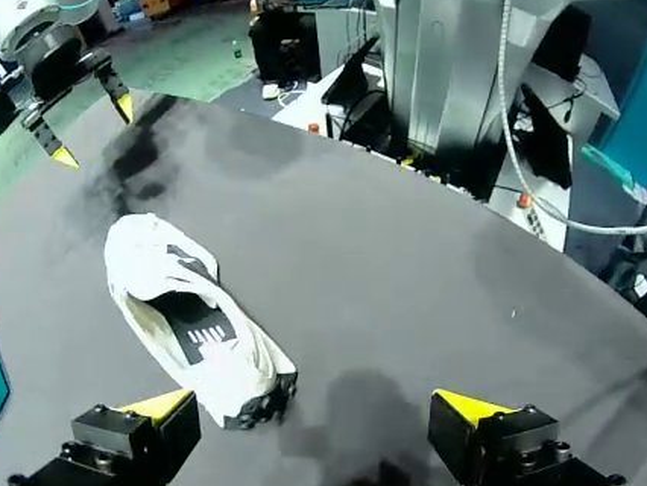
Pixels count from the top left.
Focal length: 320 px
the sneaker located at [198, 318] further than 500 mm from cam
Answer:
No.
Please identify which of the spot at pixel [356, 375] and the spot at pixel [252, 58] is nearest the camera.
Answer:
spot at pixel [356, 375]
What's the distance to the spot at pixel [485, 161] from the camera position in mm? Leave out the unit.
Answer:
742
